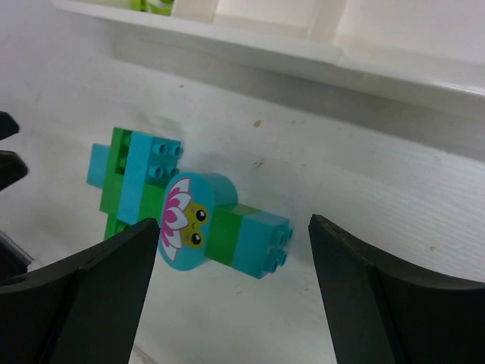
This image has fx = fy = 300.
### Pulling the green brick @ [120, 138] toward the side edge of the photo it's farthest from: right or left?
right

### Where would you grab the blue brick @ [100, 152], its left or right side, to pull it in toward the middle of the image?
right

